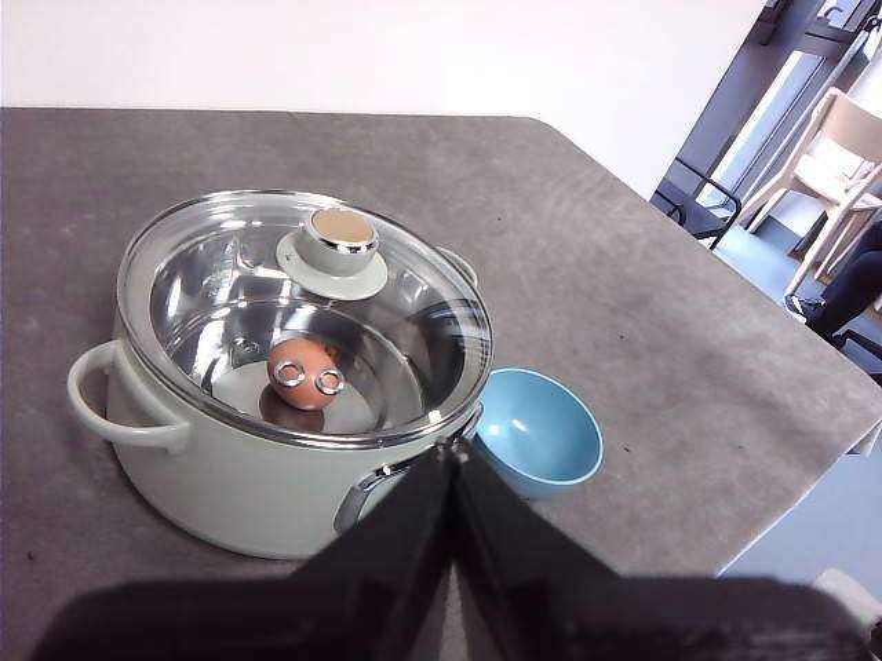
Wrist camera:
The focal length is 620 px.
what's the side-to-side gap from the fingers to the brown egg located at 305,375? 9.8 cm left or so.
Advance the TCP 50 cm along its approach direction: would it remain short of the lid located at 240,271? no
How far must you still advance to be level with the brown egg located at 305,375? 26.6 cm in the pointing direction.
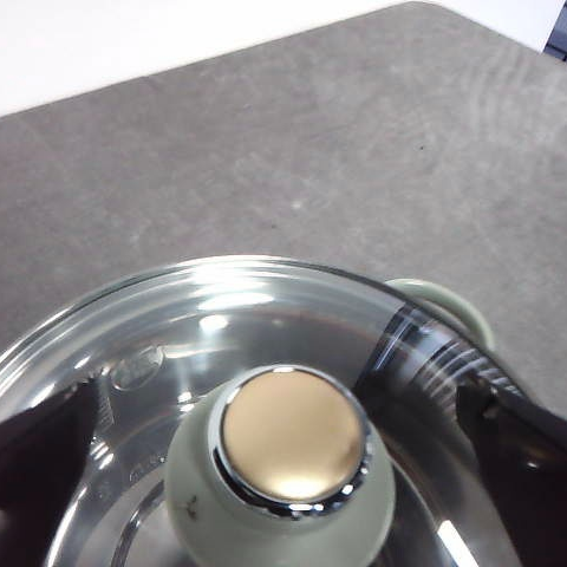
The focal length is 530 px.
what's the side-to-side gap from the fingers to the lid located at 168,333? 5.0 cm left or so.
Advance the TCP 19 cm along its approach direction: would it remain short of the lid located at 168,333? no
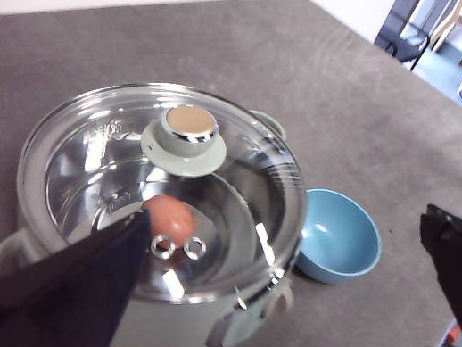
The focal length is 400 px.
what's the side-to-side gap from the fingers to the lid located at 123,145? 16.4 cm left or so.
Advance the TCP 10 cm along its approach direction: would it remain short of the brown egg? yes
